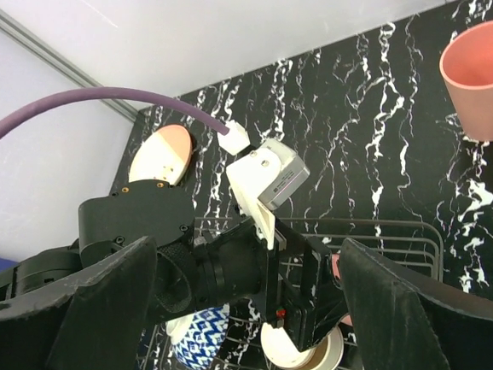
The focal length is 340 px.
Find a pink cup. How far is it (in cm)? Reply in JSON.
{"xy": [478, 61], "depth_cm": 39.2}
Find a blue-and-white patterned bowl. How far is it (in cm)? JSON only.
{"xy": [198, 334], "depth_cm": 44.2}
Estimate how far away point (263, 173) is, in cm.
23.3
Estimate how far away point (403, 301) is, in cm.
8.6
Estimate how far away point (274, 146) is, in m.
0.24
